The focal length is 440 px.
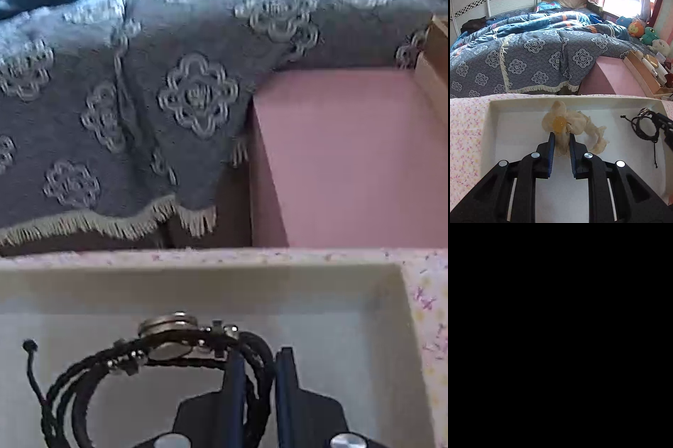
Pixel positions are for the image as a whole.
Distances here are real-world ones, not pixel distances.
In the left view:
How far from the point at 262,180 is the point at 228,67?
0.12m

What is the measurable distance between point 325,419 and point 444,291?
11.2 centimetres

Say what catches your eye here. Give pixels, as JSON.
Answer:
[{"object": "black braided cord bracelet", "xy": [85, 393]}]

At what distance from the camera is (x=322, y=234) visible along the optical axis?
0.30 m

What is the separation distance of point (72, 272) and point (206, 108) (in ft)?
1.01

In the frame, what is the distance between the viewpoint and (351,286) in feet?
0.49

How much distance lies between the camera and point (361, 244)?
0.29m

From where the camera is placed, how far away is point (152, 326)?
0.14 meters

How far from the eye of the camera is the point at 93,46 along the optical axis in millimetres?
414

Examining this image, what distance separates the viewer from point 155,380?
0.504 feet

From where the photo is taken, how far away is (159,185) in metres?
0.52

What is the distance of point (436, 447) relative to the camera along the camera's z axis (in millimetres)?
102

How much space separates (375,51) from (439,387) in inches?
14.96

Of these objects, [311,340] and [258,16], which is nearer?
[311,340]

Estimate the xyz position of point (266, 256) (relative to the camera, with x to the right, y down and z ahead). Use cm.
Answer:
(1.5, 1.1, 15.2)

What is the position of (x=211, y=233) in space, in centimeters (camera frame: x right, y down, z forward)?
(-1.5, 1.1, 52.7)

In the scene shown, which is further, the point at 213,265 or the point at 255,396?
the point at 213,265
